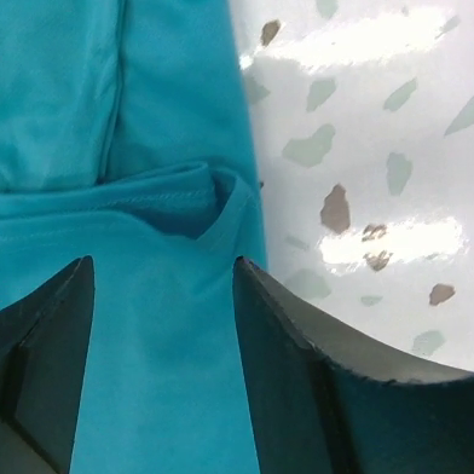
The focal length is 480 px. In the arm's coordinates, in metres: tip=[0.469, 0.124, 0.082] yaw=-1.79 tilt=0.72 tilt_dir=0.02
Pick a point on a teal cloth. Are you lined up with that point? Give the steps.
Teal cloth: at (10, 91)
Where the gripper would land if lowered straight down: (188, 234)
Gap right in the image ≈ -0.078 m
Gap up in the image ≈ 0.060 m
Image right, in the arm's axes = (cos(yaw), sin(yaw)) = (cos(-1.79), sin(-1.79)) = (-0.217, -0.976)
Image up, in the arm's axes = (-sin(yaw), cos(yaw)) = (0.976, -0.217)
Move = gap right × image right + gap up × image up = -0.078 × (-0.217, -0.976) + 0.060 × (0.976, -0.217) = (0.075, 0.063) m
New position = tip + move = (0.469, 0.124) + (0.075, 0.063) = (0.544, 0.187) m
Length of the move = √(0.075² + 0.063²) = 0.098 m
Lined up (within 0.02 m)? 0.098 ≥ 0.02, so no
